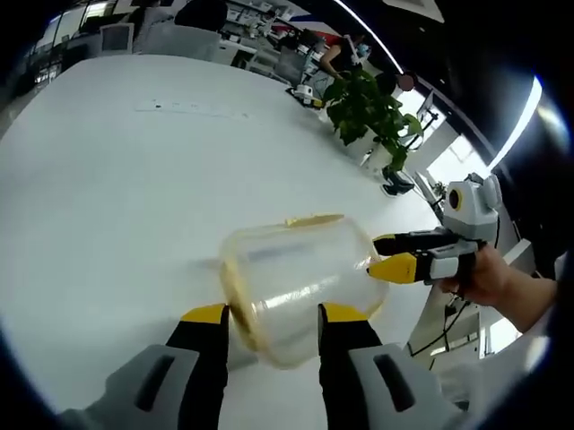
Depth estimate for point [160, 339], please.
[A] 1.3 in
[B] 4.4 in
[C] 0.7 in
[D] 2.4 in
B
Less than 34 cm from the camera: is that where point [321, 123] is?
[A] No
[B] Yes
A
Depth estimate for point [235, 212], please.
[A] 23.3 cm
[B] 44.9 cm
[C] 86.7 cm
A
